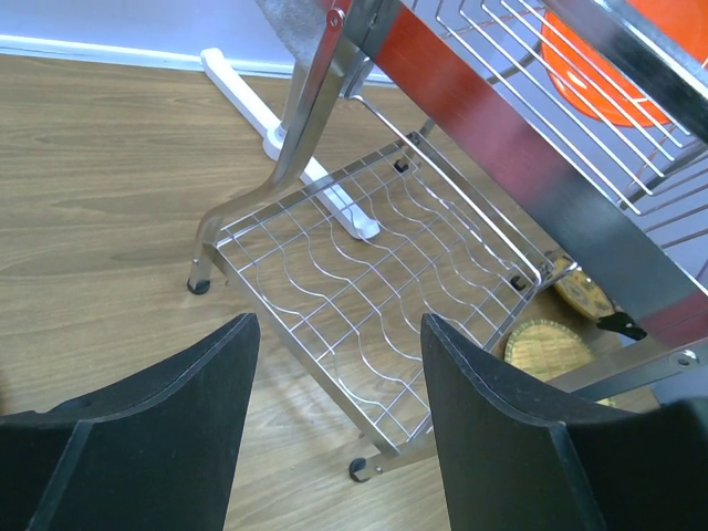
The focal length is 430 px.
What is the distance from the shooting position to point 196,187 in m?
0.537

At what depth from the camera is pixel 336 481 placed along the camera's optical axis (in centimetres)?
42.7

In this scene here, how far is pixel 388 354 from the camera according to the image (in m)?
0.518

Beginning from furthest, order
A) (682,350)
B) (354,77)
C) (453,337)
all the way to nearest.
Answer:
(354,77), (682,350), (453,337)

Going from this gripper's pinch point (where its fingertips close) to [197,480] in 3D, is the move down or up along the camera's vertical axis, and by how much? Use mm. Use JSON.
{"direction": "down", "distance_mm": 27}

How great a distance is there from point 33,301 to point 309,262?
0.285 meters

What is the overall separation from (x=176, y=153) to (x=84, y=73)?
6.51 inches

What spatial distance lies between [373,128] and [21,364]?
1.881ft

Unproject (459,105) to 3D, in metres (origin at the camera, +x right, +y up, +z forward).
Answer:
(0.044, 0.071, 0.185)

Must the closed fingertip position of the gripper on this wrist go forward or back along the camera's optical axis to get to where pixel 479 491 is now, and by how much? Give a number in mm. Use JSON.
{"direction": "back", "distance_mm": 67}

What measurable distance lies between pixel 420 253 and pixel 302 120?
41.5 centimetres

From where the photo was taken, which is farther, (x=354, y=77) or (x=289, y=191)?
(x=289, y=191)

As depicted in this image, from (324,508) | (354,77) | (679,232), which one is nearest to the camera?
(354,77)

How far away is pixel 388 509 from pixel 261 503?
128 millimetres

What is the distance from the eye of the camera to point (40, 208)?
452 millimetres

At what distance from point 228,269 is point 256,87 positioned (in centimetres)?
37.2

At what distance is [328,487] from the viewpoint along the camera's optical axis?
421mm

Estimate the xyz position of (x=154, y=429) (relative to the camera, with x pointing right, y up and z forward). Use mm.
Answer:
(-35, -27, 74)

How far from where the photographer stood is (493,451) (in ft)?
0.237

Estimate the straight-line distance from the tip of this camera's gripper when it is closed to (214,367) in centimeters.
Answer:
5.4

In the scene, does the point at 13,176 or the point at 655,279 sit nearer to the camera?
the point at 655,279

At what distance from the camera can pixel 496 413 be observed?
0.234 ft

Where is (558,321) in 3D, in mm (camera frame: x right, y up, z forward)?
(309, -78, 661)

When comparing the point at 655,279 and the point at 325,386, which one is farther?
the point at 325,386

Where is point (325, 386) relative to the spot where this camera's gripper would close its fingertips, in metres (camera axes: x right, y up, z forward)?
(-0.023, -0.092, 0.265)

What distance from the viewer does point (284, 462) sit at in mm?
418

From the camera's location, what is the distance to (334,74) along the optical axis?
0.678ft
